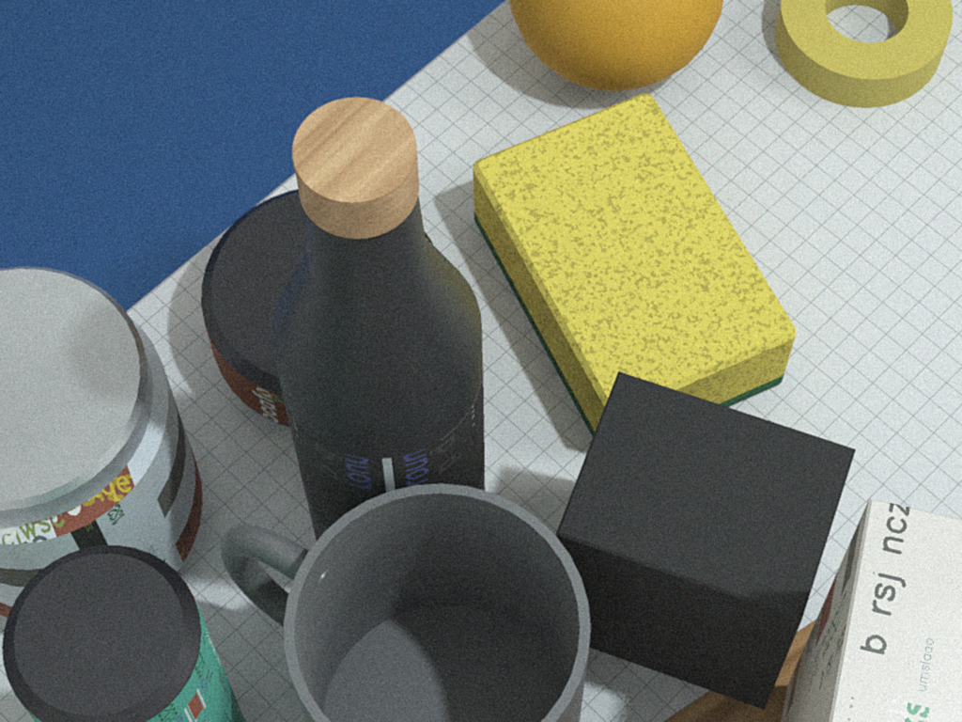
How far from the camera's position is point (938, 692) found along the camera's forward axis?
18.85 inches

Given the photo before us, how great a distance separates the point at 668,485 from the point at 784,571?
4.3cm

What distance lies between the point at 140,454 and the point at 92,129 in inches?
42.35

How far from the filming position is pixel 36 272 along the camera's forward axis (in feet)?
1.970

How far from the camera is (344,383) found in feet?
1.735

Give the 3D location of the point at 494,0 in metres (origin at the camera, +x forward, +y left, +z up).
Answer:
(1.676, -0.012, 0.310)

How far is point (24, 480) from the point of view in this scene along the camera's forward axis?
22.40 inches

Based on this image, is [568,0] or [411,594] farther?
[568,0]

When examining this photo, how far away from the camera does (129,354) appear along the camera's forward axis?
587 mm

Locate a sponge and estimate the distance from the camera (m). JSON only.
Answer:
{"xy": [629, 261], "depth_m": 0.675}

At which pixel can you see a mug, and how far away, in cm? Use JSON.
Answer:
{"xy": [425, 610], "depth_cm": 65.4}

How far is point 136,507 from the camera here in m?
0.599

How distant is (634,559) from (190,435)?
0.193 m

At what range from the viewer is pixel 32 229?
1577 millimetres

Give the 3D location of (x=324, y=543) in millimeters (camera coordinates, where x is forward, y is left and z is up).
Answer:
(562, 45, -53)

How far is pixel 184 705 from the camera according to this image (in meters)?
0.522

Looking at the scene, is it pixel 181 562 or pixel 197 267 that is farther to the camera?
pixel 197 267

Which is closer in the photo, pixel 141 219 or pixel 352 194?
pixel 352 194
